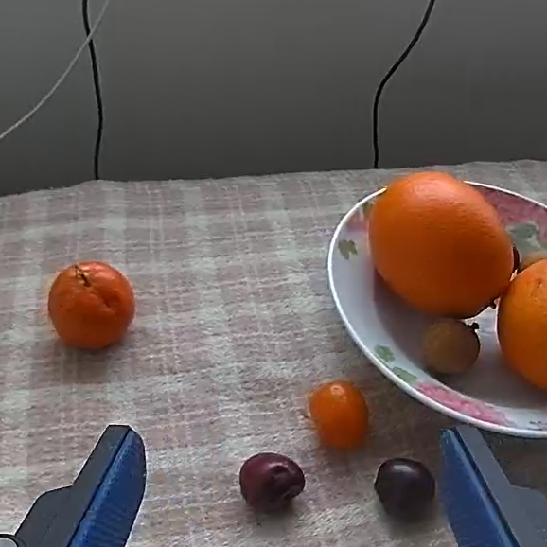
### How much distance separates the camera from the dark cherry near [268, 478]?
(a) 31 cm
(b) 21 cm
(b) 21 cm

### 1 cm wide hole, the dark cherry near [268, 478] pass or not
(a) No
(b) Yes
(a) No

